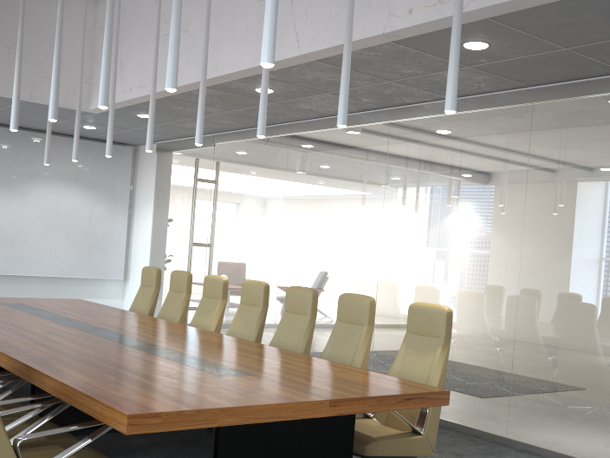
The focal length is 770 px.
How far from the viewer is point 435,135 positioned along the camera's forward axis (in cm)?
852

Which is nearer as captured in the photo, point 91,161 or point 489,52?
point 489,52

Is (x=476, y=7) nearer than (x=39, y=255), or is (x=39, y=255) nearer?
(x=476, y=7)

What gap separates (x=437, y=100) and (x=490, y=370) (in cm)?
297

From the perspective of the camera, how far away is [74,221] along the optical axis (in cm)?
1378

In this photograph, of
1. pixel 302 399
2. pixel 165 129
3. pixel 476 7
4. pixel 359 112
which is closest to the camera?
pixel 302 399

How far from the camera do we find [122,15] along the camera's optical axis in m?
10.1

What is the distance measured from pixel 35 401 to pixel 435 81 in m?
4.76

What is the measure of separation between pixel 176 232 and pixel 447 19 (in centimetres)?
827

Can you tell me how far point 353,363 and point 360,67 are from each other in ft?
9.07

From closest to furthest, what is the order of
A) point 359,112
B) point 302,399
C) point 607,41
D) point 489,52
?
point 302,399, point 607,41, point 489,52, point 359,112

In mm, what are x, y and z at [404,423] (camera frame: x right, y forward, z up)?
(735, 5635, -1441)

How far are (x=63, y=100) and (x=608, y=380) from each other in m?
7.77

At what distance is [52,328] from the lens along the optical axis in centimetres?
680

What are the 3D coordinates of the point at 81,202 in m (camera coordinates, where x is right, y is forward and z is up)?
(-4.02, 13.85, 0.47)

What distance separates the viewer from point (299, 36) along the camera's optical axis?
22.9 ft

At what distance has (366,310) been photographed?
259 inches

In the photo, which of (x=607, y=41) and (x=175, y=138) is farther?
(x=175, y=138)

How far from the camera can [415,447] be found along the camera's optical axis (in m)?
5.59

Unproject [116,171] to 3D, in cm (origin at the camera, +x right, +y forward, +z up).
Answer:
(-348, 1425, 106)

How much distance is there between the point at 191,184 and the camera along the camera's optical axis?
12.8m

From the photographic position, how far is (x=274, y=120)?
34.6 ft

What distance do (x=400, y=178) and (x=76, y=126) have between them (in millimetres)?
3944
